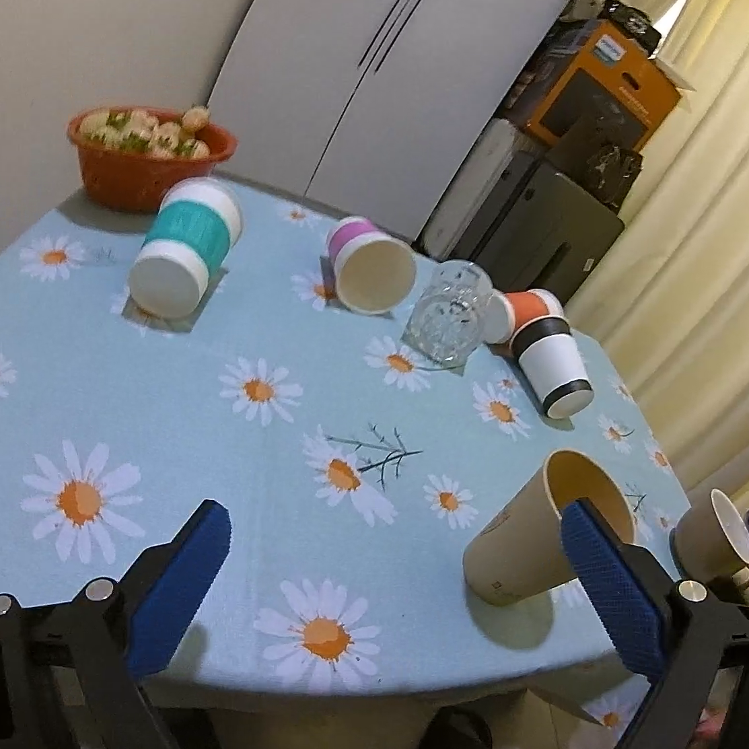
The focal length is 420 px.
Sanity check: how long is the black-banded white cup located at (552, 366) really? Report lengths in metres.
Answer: 0.106 metres
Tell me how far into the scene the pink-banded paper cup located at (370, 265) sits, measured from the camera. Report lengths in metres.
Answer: 0.347 metres
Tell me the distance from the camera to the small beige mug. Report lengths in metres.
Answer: 0.308 metres
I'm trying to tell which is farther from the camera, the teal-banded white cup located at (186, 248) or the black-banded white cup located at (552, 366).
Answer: The black-banded white cup
